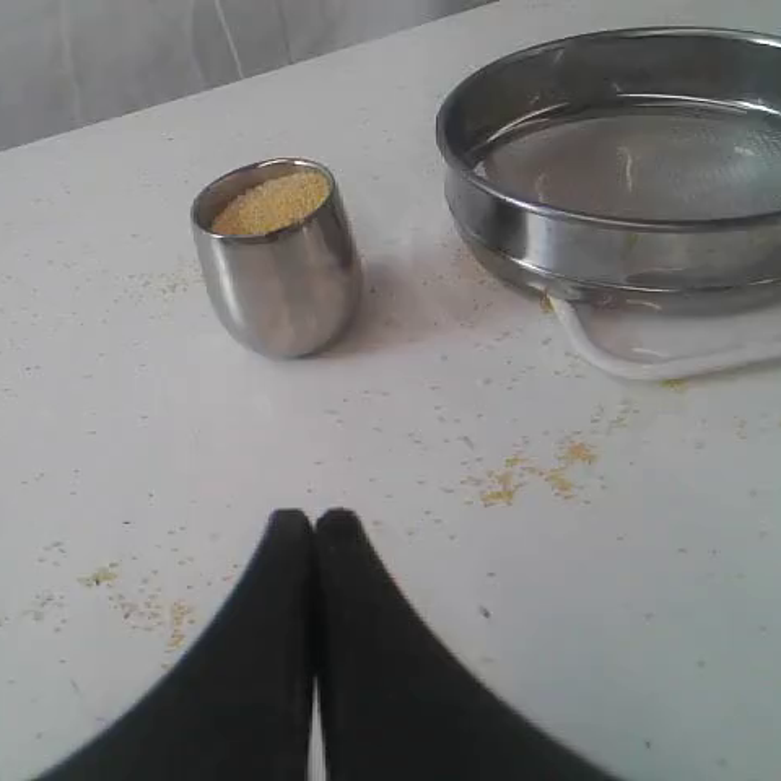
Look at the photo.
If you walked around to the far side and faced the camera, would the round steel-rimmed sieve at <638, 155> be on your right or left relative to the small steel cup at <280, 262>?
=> left
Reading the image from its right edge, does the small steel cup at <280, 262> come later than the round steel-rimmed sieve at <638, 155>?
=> yes
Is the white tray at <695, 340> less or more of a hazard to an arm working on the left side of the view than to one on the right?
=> less
